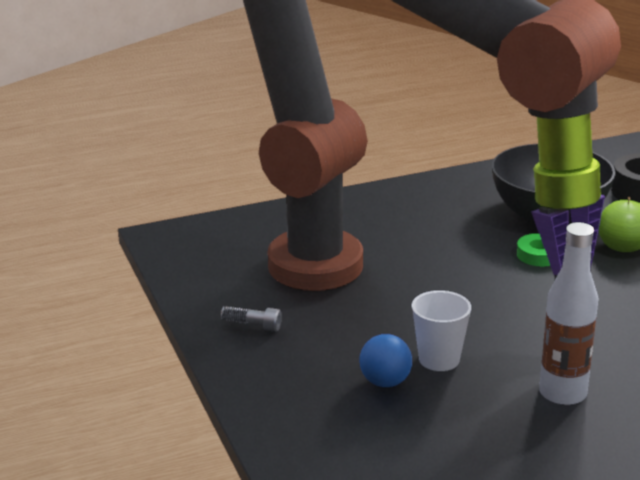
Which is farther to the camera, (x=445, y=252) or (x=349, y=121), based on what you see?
(x=445, y=252)

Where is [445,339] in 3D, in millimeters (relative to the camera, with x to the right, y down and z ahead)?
(160, 127, 1493)

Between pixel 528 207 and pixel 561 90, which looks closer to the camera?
pixel 561 90

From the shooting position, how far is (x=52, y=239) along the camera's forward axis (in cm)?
370.7

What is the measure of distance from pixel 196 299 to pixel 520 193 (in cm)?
52.8

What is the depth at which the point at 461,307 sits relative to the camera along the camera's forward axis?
1530 mm

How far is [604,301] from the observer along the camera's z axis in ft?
5.48

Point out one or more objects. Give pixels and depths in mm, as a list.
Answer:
- ball [385, 360]: 1456 mm
- cup [437, 334]: 1489 mm

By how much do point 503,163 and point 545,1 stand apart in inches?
128.06

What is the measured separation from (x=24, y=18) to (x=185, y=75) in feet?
2.30

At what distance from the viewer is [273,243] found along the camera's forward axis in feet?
5.78

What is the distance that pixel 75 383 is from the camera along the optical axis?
3.02 meters

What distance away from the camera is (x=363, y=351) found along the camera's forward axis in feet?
4.85

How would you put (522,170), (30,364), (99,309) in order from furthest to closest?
(99,309) → (30,364) → (522,170)

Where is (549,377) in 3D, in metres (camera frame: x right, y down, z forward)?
(0.284, 0.170, 1.453)

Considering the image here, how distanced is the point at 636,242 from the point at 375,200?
438mm

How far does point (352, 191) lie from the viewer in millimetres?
1993

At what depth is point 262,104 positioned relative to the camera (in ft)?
15.36
